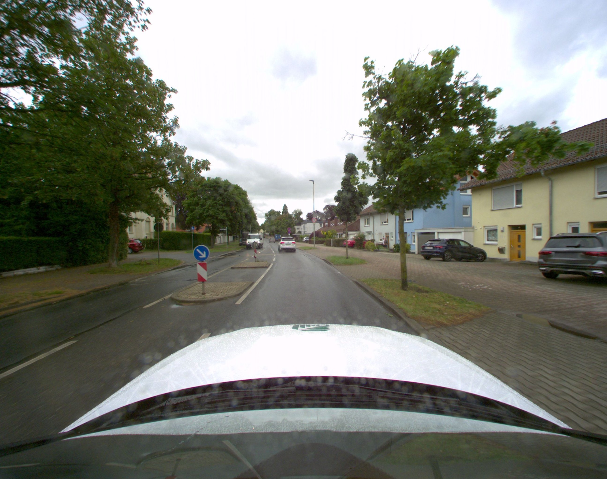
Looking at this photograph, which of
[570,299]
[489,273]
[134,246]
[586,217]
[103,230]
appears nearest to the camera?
[570,299]

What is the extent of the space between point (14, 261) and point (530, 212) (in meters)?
26.9

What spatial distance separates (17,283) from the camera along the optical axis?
8185 mm

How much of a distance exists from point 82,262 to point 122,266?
380 centimetres

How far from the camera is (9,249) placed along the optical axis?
32.0ft

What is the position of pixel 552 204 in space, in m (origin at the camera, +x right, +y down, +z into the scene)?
(13.75, -1.86, 12.79)

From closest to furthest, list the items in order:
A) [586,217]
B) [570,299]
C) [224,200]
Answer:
[570,299] → [586,217] → [224,200]

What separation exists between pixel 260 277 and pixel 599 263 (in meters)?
10.9

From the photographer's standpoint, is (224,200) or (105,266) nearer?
(105,266)

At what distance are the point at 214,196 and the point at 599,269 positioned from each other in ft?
112

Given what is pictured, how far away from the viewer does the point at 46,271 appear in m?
11.3

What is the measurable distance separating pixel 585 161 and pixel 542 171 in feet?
4.94

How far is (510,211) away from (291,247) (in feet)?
58.2

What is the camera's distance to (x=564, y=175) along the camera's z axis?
484 inches

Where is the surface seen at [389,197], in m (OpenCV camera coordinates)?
(2.44, -1.19, 6.75)

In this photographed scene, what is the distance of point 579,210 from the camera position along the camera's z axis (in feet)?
38.5

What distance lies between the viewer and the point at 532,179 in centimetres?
1377

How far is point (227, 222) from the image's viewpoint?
101ft

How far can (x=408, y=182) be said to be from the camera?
19.2 ft

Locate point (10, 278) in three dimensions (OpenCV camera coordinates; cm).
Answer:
(-1217, 164, 929)

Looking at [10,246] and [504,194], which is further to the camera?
[504,194]

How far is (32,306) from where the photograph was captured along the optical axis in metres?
5.92

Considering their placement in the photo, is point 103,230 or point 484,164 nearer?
point 484,164
